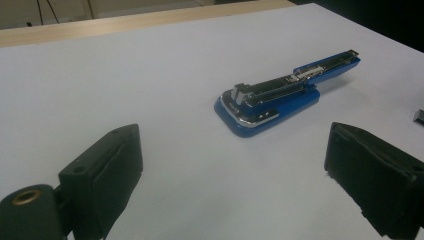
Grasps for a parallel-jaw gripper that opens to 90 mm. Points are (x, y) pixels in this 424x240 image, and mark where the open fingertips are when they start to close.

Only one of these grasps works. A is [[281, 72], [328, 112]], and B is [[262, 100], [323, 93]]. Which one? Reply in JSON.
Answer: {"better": "A", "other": "finger_hits_object"}

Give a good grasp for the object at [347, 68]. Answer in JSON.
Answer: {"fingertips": [[261, 81], [330, 114]]}

